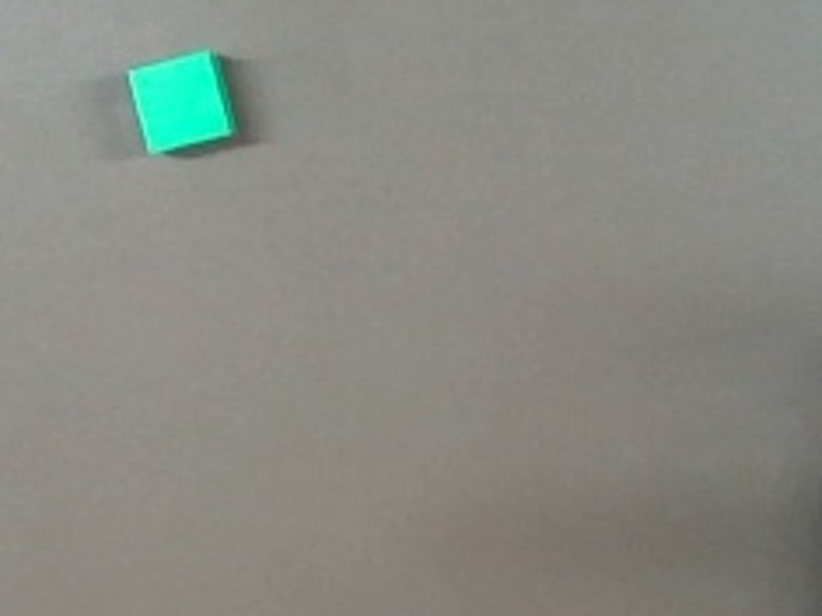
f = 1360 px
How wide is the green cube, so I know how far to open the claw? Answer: 0.039 m
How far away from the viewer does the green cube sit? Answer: 0.548 m
